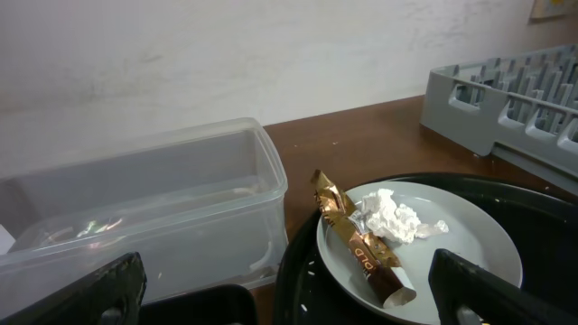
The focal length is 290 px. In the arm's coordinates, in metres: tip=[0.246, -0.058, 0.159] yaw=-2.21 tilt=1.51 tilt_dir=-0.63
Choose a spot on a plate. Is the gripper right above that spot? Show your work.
Plate: at (476, 239)
Spot straight below the gripper: below the image
Offset right in the image: about 0.186 m
Offset up in the image: about 0.164 m
Image right, in the arm's axes = (cos(yaw), sin(yaw)) = (cos(-2.21), sin(-2.21)) = (-0.597, -0.803)
Image up, in the arm's axes = (-sin(yaw), cos(yaw)) = (0.803, -0.597)
Move = offset right * image right + offset up * image up = 0.186 * (-0.597, -0.803) + 0.164 * (0.803, -0.597) = (0.021, -0.247) m
Target = tip + move = (0.246, -0.058) + (0.021, -0.247) = (0.267, -0.305) m
Distance to move = sqrt(0.021^2 + (-0.247)^2) = 0.248 m
Lined up (within 0.02 m)? 0.248 >= 0.02, so no
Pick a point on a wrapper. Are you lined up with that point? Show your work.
Wrapper: at (386, 276)
Spot straight below the gripper: below the image
Offset right in the image: about 0.072 m
Offset up in the image: about 0.109 m
Image right, in the arm's axes = (cos(yaw), sin(yaw)) = (cos(-2.21), sin(-2.21)) = (-0.597, -0.803)
Image up, in the arm's axes = (-sin(yaw), cos(yaw)) = (0.803, -0.597)
Move = offset right * image right + offset up * image up = 0.072 * (-0.597, -0.803) + 0.109 * (0.803, -0.597) = (0.045, -0.123) m
Target = tip + move = (0.246, -0.058) + (0.045, -0.123) = (0.291, -0.181) m
Distance to move = sqrt(0.045^2 + (-0.123)^2) = 0.131 m
Lined up (within 0.02 m)? 0.131 >= 0.02, so no
